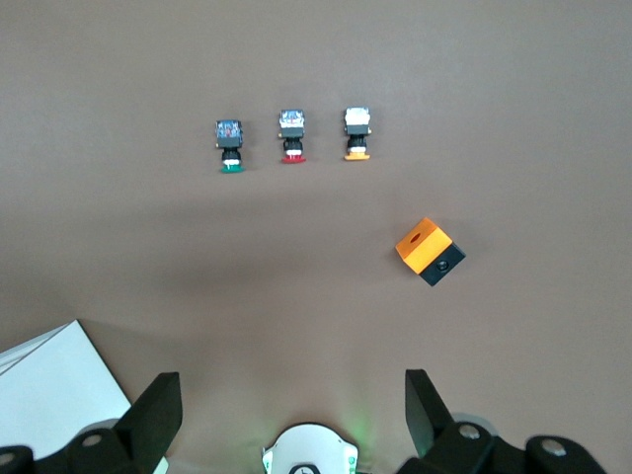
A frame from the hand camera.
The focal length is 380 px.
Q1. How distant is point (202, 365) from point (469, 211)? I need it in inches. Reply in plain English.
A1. The straight-line distance between point (469, 211) and point (202, 365) is 21.8 in.

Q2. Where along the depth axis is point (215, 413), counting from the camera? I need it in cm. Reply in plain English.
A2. Looking through the camera, point (215, 413) is about 74.5 cm away.

